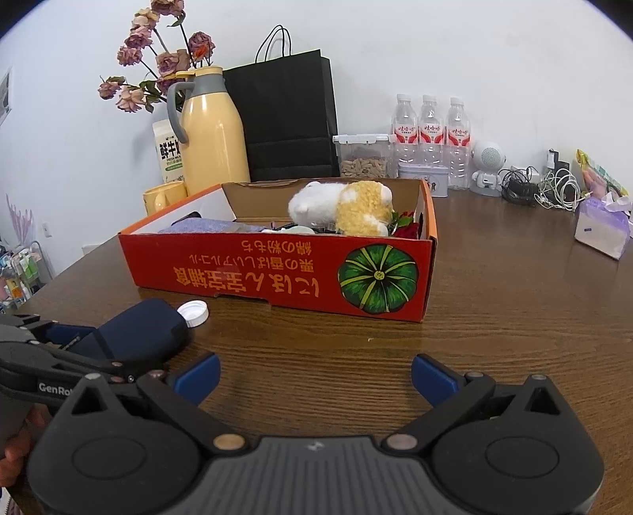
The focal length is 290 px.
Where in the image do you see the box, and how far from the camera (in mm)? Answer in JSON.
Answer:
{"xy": [277, 269], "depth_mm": 236}

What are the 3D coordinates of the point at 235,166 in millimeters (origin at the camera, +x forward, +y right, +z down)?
(544, -166, -239)

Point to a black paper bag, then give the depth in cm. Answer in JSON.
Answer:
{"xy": [285, 115], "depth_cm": 57.0}

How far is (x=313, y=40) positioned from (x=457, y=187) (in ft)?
1.685

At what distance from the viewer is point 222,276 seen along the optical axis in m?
0.259

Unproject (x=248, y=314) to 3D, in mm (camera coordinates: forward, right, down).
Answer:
(256, -61, 26)

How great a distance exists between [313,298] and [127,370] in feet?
0.503

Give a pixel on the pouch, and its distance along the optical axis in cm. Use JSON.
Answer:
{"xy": [139, 329], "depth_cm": 19.9}

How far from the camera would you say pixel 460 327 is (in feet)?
0.709

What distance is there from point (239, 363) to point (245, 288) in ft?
0.253

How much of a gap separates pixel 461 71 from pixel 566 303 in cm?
61.1

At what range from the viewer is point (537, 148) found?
1.775 ft

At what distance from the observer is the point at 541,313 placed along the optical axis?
21.4cm

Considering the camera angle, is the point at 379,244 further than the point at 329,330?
No

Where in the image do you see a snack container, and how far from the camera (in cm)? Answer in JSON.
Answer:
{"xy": [362, 157], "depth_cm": 56.4}

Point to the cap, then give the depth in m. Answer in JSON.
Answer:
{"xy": [194, 313], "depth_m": 0.247}

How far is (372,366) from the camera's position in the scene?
19.3cm

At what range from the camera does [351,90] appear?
59.9 cm

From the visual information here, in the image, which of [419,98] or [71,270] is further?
[419,98]

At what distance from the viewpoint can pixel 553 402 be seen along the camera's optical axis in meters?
0.061

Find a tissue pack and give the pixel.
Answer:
(601,230)

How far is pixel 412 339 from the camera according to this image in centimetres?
21.2

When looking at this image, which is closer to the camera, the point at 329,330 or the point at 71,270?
the point at 329,330
